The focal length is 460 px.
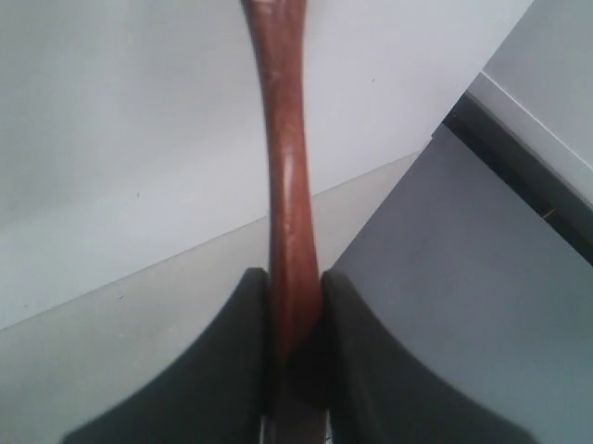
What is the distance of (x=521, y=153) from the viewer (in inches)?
42.25

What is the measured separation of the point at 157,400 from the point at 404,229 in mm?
1267

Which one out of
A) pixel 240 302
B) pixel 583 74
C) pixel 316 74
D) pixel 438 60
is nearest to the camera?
pixel 240 302

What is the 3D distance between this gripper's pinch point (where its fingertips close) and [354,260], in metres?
1.342

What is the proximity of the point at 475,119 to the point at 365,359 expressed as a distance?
116.7 cm

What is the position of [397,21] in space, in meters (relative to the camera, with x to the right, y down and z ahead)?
(0.088, -0.156, 0.396)

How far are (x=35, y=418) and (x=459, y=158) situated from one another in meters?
1.008

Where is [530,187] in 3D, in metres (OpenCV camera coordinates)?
(0.541, -0.036, 1.061)

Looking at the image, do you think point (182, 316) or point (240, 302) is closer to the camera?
point (240, 302)

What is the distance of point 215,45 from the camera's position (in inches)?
11.24

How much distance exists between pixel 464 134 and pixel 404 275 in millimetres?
430

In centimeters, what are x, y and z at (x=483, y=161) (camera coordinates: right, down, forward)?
(46.1, -10.2, 112.8)

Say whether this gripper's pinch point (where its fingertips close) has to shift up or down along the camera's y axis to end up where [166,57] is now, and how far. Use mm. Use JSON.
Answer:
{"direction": "up", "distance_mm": 117}

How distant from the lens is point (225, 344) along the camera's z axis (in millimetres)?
83

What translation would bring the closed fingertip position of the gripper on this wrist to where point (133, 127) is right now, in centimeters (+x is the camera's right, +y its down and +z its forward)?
(-10.4, -8.1, 17.6)

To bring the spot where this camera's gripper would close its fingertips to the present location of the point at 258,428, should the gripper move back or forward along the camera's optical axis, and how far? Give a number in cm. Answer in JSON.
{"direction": "back", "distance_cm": 2.6}

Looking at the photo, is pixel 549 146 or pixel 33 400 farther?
pixel 549 146

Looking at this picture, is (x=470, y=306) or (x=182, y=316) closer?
(x=182, y=316)

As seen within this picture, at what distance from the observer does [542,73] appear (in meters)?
1.001

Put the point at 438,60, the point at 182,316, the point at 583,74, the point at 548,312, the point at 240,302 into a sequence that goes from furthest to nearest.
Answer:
the point at 548,312 → the point at 583,74 → the point at 182,316 → the point at 438,60 → the point at 240,302

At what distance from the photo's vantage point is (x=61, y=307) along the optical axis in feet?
1.358

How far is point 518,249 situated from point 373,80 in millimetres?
815

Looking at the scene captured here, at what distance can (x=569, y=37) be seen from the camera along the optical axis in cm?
93.1

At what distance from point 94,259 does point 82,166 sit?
12.0 centimetres

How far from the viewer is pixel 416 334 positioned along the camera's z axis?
1.323m

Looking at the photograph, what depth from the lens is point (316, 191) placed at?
58.9 cm

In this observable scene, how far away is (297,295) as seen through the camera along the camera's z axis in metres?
0.101
